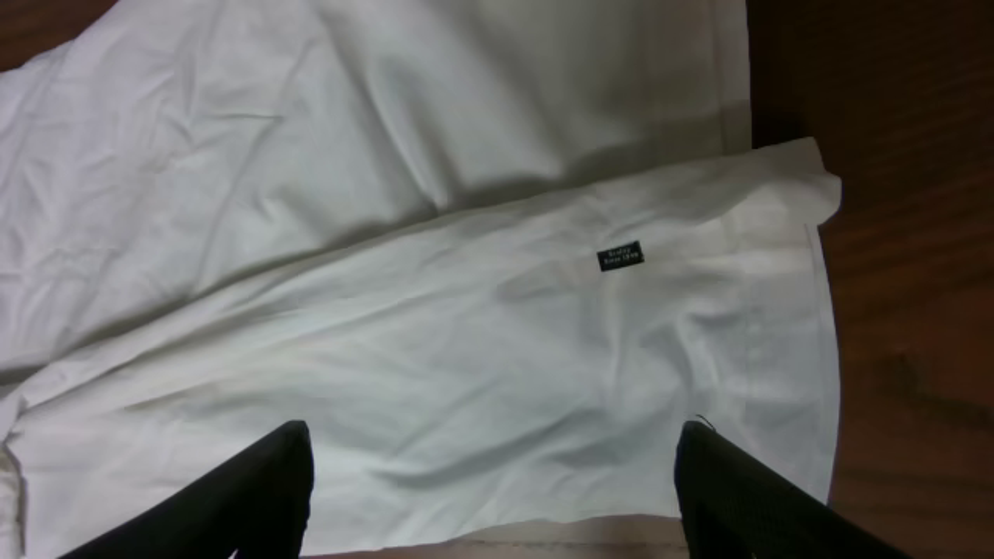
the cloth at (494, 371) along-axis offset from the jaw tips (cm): 11.9
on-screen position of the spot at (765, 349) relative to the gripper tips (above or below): above
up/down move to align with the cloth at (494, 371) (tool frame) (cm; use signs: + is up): -6.3
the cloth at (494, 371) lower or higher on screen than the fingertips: higher
